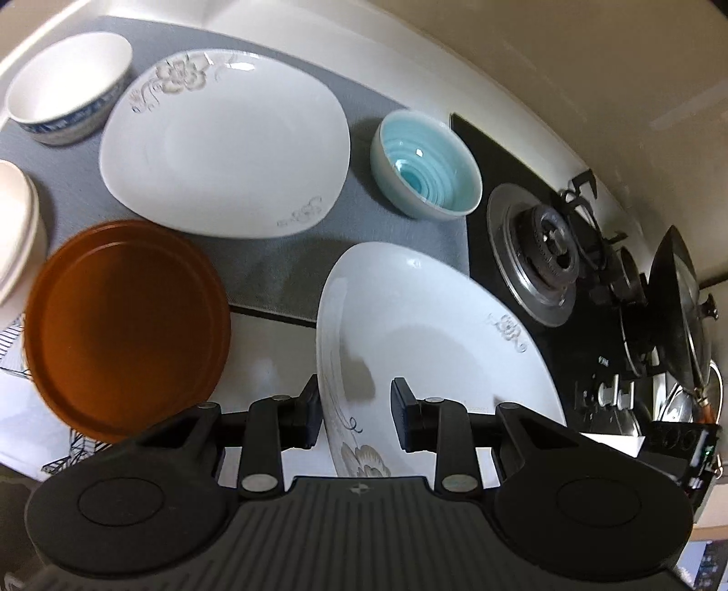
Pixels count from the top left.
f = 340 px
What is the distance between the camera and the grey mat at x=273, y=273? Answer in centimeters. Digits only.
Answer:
24.2
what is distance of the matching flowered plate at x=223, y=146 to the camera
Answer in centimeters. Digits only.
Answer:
23.8
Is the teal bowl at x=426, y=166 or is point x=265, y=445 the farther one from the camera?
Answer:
teal bowl at x=426, y=166
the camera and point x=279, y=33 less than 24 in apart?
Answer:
yes
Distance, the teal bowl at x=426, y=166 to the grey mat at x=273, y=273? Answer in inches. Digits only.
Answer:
8.2
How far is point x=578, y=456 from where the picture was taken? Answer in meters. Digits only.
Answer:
0.062
